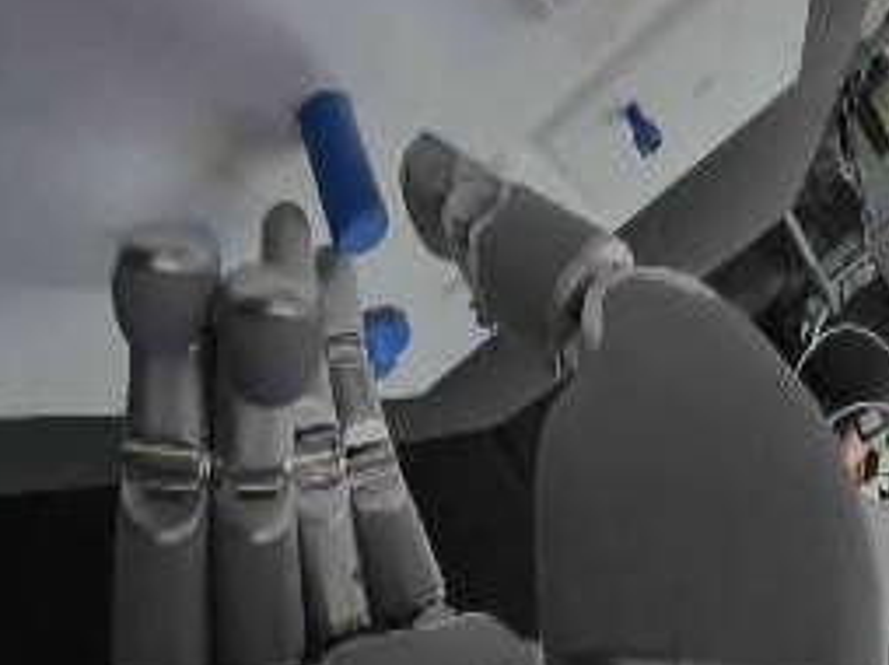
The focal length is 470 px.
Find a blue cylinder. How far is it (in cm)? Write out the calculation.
Position in the image: (355, 211)
Edge pixels: (320, 92), (366, 250)
Size in pixels = √((366 - 320)² + (250 - 92)²) = 165 px
True size ≈ 4.1 cm
Distance from the camera = focal length × true size / size in pixels = 470 × 4.1 / 165 = 11.7 cm
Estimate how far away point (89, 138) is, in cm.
10.0
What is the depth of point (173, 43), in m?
0.096
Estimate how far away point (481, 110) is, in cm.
17.4
